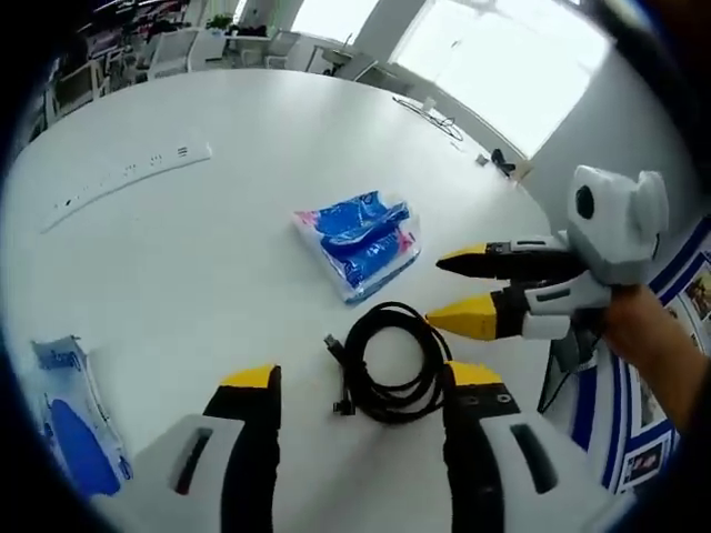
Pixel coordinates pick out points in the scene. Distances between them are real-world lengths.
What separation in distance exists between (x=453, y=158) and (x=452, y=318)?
0.712 m

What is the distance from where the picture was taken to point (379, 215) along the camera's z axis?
0.271 meters

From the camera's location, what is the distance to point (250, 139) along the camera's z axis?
29.4cm

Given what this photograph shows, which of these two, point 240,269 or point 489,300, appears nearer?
point 489,300

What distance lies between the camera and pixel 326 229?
24.9cm

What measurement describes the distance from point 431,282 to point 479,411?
8.70 inches

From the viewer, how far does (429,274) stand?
28.5 cm

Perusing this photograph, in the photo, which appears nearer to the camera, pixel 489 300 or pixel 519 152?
pixel 489 300

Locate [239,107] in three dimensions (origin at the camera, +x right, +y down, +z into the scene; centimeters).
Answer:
(-24.7, -31.6, 34.4)

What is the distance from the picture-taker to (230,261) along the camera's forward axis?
184mm

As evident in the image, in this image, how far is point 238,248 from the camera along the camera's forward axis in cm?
19.4

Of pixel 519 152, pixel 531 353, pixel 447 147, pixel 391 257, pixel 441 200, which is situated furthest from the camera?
pixel 519 152

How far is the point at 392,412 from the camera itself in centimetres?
16.1

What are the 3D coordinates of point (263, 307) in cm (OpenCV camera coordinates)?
(-8.0, 3.5, 17.7)

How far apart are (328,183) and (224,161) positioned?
147 millimetres

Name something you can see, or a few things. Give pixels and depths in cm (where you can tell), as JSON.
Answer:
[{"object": "coiled black cable", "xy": [390, 360]}, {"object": "white round table", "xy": [189, 244], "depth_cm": 17.2}, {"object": "blue-and-white packet", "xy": [69, 415]}, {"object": "long white strip", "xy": [128, 176]}]

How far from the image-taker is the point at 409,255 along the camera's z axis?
27.7 centimetres

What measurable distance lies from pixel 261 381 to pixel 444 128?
1.277 meters
